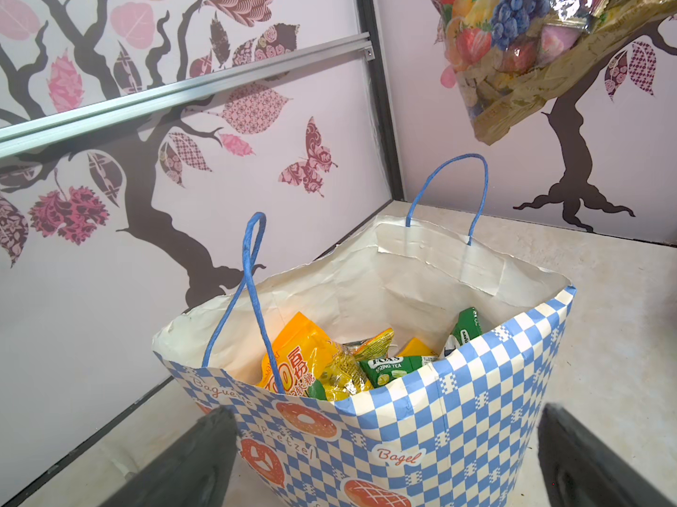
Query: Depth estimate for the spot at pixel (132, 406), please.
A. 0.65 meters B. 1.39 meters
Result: A
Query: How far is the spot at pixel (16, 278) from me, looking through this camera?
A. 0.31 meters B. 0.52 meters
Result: B
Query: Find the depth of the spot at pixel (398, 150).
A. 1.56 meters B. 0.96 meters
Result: B
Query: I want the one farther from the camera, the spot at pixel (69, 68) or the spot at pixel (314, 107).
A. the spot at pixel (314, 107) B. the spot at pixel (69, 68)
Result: A
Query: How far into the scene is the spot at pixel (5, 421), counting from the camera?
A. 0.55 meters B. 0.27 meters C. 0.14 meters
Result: A
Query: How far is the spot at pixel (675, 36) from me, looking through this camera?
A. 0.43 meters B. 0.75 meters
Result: A
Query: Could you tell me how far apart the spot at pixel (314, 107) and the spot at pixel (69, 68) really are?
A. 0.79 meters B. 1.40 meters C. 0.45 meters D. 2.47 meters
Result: C
